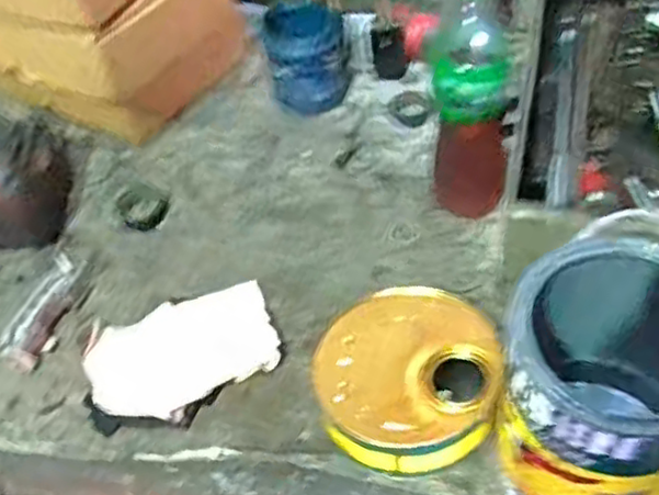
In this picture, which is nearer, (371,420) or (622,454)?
(622,454)

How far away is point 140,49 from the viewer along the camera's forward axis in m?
0.911

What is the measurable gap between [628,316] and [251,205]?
0.460 m

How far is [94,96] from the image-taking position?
94.8 cm

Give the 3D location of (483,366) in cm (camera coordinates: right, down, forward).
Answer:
(13.4, 10.2, 63.3)

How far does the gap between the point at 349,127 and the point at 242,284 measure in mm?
263

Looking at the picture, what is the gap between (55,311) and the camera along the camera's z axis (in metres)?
0.815

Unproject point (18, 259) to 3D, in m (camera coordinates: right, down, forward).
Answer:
(-0.323, 0.018, 0.905)

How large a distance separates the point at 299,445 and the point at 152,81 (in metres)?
0.489

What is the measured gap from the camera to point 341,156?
925mm

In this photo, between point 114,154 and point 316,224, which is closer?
point 316,224

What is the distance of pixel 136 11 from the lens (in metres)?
0.879

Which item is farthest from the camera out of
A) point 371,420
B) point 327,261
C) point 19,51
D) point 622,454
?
point 19,51

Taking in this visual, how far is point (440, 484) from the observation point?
2.082 ft

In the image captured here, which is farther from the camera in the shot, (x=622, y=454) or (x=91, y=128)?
(x=91, y=128)

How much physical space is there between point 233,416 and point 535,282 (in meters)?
0.343

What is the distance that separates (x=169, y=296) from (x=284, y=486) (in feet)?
0.808

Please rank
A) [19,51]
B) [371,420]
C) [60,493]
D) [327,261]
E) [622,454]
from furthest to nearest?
[19,51]
[327,261]
[60,493]
[371,420]
[622,454]

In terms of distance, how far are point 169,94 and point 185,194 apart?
0.154 meters

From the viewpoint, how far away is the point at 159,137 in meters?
1.002

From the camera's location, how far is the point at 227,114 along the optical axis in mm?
1001

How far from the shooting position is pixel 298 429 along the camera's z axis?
0.692m

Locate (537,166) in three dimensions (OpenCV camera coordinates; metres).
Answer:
(0.227, -0.089, 0.796)
